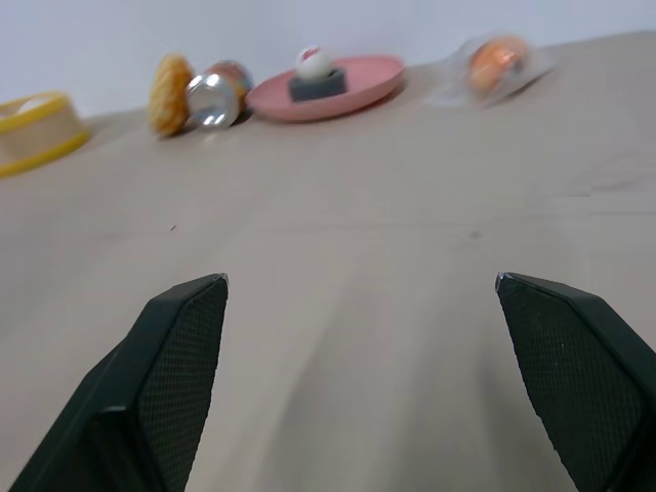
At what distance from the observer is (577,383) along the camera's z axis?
0.071m

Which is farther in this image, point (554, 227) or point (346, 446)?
point (554, 227)

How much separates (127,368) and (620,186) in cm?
26.3

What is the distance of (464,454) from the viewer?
12.1cm

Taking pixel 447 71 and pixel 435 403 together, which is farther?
pixel 447 71

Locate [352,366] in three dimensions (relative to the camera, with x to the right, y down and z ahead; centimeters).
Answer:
(1.2, 4.9, 16.5)

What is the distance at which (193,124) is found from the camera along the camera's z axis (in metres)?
0.525

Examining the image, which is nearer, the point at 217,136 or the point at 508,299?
the point at 508,299

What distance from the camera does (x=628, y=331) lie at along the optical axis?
0.221 feet

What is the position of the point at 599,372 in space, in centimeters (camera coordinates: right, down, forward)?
(4.5, 2.1, 6.6)

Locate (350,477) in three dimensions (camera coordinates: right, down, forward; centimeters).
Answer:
(0.9, 7.4, 13.0)

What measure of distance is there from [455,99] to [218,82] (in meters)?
0.277

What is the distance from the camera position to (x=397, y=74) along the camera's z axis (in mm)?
447

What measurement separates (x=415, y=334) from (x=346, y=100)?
0.317 meters

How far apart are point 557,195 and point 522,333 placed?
0.174 m

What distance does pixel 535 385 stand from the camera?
0.280 feet

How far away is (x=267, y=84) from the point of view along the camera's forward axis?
0.548m

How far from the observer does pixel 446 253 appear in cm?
21.1

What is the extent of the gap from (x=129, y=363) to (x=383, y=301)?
5.62 inches

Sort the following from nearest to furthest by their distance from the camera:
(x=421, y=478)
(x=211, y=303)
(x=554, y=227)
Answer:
(x=211, y=303), (x=421, y=478), (x=554, y=227)

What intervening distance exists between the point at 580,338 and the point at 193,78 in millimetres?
516

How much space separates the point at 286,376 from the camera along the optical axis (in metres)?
0.169

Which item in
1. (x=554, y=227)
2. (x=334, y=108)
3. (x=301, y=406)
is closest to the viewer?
(x=301, y=406)
